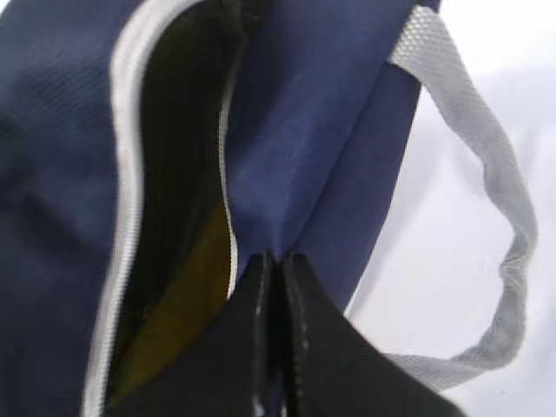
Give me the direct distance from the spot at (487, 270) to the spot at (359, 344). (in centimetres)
28.7 cm
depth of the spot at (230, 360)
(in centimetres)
7.0 cm
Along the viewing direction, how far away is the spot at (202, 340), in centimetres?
7.6 cm
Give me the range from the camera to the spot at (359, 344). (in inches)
3.0 in
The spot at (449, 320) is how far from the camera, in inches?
12.5 in
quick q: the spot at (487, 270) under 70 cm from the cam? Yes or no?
Yes
